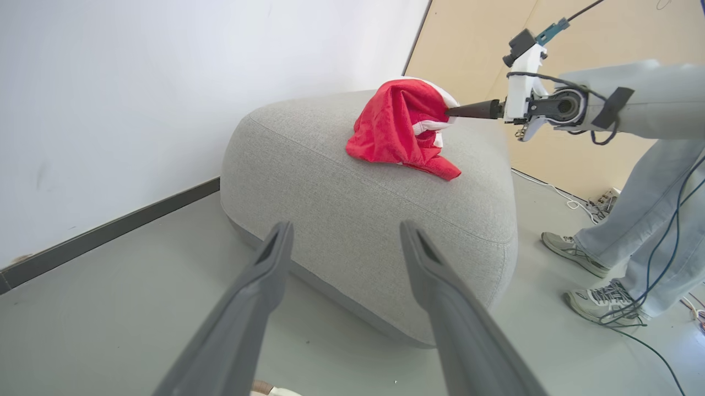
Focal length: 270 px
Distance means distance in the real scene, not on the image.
The Euclidean distance from pixel [468, 355] to pixel [80, 378] measures 22.2 in.
The distance between the lens and pixel [80, 378] is 14.0 in.
Along the camera's viewing axis, pixel [163, 111] is 20.9 in out.
